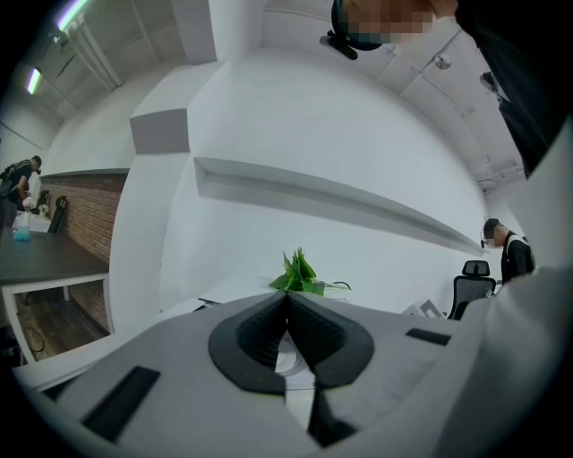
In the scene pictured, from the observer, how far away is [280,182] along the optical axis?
2.312 feet

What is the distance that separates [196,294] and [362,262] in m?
0.946

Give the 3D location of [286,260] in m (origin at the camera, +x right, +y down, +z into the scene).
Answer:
(0.001, 0.093, 0.371)

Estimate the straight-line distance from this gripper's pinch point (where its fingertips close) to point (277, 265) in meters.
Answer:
0.578

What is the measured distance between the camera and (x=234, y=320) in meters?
0.063

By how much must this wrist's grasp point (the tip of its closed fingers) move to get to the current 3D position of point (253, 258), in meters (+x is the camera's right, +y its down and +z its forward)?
(-0.172, 0.105, 0.546)

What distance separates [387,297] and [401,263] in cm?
26.6

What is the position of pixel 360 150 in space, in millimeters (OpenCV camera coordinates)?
(405, -424, 630)

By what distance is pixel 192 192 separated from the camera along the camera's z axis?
58.6cm

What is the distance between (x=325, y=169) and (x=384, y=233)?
0.602 metres

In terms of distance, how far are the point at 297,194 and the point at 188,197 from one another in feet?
1.837

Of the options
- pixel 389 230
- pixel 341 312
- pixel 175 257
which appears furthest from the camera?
pixel 389 230

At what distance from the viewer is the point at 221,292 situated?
270 mm

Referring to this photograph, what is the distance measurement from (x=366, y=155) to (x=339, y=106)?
1.310ft

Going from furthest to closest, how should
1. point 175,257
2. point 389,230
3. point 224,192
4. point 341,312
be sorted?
point 389,230
point 224,192
point 175,257
point 341,312

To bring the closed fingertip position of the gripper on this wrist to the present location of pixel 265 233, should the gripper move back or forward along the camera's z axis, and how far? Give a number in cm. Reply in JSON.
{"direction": "forward", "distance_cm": 57.2}

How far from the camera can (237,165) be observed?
1.872 feet

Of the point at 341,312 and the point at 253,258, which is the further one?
the point at 253,258

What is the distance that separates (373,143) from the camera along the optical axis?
2.161 feet

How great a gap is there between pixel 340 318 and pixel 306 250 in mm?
644

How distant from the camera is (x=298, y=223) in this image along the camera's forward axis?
2.338ft

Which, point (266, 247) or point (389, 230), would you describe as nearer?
point (266, 247)

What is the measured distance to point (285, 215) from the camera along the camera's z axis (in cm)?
70.8

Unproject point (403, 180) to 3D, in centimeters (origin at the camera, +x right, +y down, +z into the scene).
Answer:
(73.5, -29.9, 66.9)

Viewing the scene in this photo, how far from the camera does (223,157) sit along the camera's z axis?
1.740 feet

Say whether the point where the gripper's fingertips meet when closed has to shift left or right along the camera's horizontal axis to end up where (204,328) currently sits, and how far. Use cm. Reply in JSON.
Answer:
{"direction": "left", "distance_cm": 5.0}

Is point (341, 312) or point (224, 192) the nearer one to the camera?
point (341, 312)
